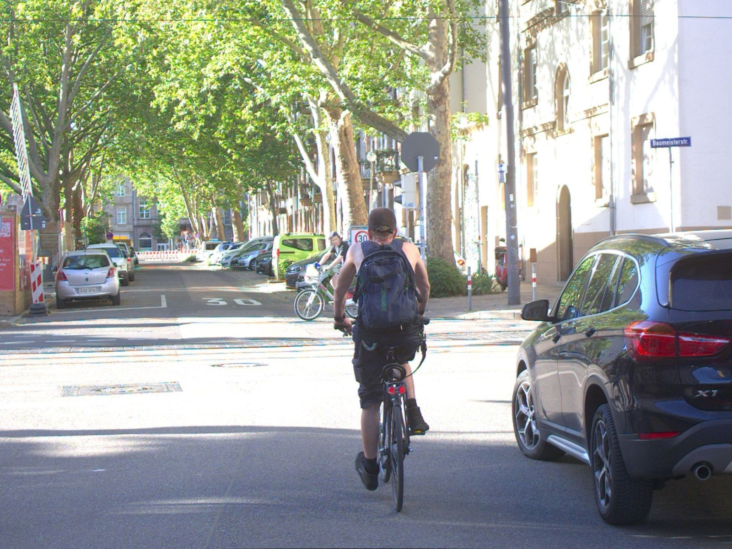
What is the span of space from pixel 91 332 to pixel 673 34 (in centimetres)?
1464

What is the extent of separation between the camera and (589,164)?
42.1 m

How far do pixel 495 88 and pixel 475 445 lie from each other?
4920 cm

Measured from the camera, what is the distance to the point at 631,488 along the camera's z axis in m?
8.50

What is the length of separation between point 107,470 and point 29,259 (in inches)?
1079

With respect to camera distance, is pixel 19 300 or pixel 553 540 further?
pixel 19 300

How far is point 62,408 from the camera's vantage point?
51.7 feet

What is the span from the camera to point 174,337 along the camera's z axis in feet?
91.7

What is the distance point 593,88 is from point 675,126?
22.0ft

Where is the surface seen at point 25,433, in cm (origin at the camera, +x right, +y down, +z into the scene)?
(-301, 139, 1383)

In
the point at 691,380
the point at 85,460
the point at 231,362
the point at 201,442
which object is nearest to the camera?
the point at 691,380

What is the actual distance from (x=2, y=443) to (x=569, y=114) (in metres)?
32.5

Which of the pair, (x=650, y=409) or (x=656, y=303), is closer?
(x=650, y=409)

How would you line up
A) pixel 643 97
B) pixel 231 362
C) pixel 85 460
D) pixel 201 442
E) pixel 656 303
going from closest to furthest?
pixel 656 303 < pixel 85 460 < pixel 201 442 < pixel 231 362 < pixel 643 97

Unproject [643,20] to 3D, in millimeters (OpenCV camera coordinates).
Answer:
(6565, -5974, 37211)

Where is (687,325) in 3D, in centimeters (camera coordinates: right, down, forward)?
(168, 26, 820)

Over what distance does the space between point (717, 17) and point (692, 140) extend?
3.20 m

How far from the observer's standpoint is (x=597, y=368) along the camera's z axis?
847 cm

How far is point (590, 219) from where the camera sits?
138 feet

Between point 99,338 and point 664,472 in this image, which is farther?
point 99,338

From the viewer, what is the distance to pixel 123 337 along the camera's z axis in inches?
1097

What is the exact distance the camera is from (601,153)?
40.9 m

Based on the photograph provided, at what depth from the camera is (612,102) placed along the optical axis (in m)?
39.8
